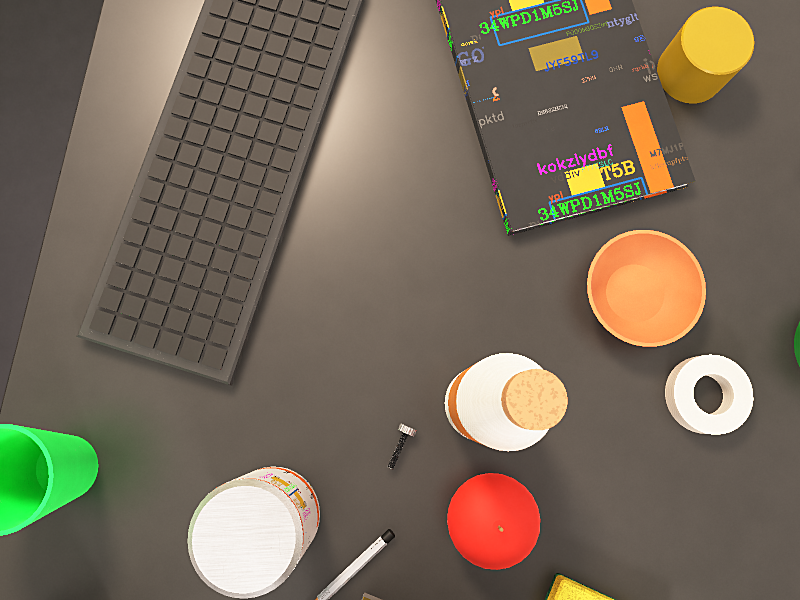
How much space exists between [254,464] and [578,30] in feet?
1.485

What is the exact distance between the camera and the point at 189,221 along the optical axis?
1.904ft

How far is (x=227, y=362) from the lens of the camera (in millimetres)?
566

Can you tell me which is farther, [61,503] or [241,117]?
[241,117]

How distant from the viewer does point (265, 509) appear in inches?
17.94

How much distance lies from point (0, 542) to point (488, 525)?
1.251ft

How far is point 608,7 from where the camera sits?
2.005ft

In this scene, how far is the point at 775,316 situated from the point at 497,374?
0.311 meters

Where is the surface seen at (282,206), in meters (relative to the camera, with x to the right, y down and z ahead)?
(-0.097, -0.077, 0.586)

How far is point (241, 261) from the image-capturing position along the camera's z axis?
1.887ft

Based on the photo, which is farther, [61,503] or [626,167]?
[626,167]

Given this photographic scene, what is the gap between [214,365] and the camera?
0.562 m

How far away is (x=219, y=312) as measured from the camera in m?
0.569

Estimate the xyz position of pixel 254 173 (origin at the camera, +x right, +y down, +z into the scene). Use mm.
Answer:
(-120, -104, 587)

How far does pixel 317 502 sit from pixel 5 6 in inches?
55.43

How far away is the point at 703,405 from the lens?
1.888 ft
